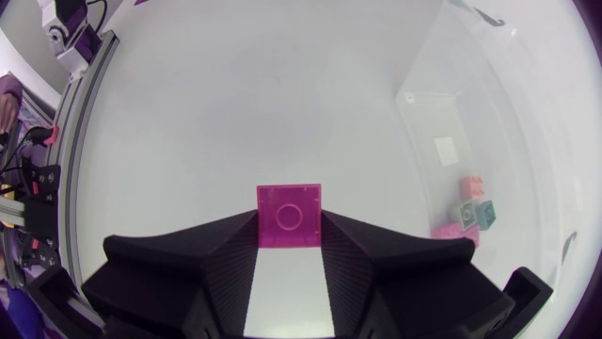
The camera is 8.5in above the table.
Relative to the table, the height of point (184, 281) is 6.8in.
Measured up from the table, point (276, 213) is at 4.5in.
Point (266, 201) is 4.6in above the table.
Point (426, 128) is 0.0in above the table.
